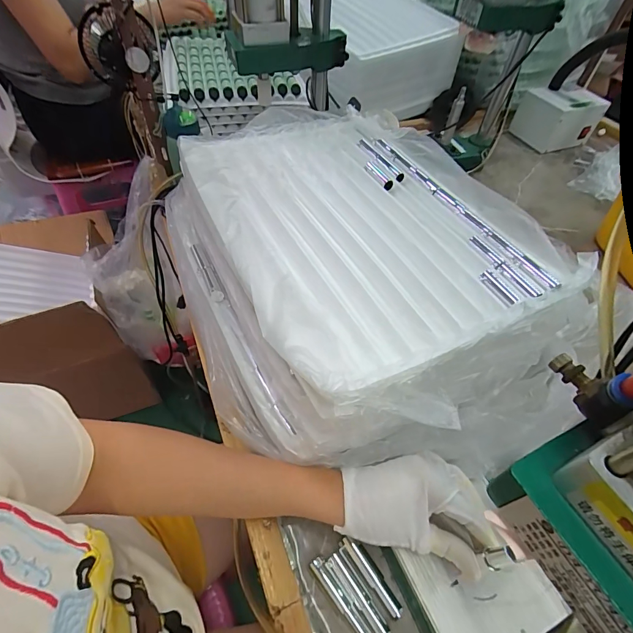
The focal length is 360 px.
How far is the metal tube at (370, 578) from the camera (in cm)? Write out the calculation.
Opposite edges: (346, 537), (400, 618)
Real size ≈ 9.4 cm
Size in pixels = √((400 - 346)² + (618 - 537)²) = 97 px
Distance = focal length · real size / size in pixels = 360 · 9.4 / 97 = 34.9 cm
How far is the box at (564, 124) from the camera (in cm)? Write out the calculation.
Opposite edges: (513, 117), (603, 117)
Real size ≈ 22.5 cm
Size in pixels = 603 - 513 = 90 px
Distance = focal length · real size / size in pixels = 360 · 22.5 / 90 = 90.0 cm
